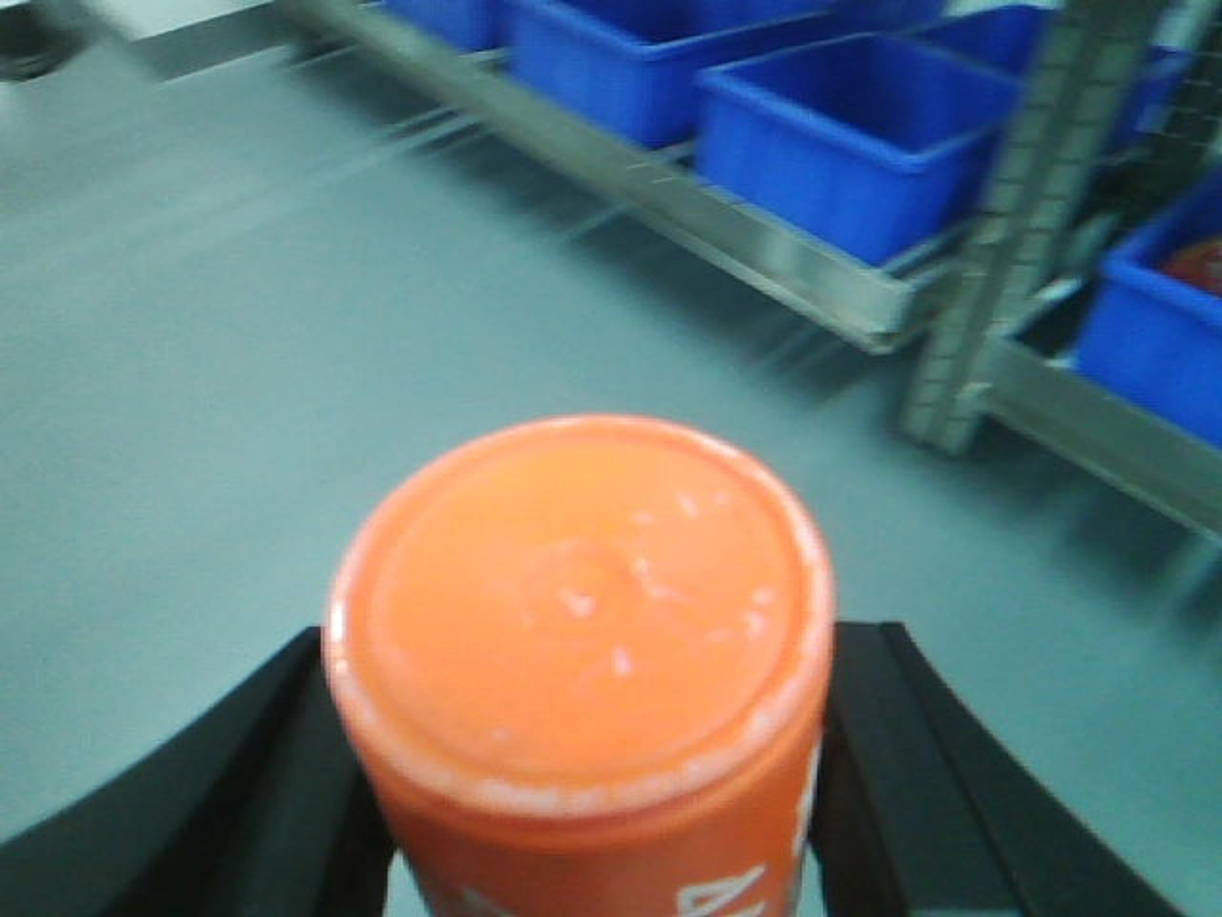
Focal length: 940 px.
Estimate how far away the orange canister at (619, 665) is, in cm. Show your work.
Physical size ≈ 5.0 cm
Edges: (325, 665), (831, 665)
Size in pixels = 831 − 325 = 506 px
Distance from the camera = focal length × physical size / size in pixels = 940 × 5.0 / 506 = 9.3 cm
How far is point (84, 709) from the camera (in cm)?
121.8
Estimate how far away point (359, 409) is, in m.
1.60
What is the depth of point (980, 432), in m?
1.52
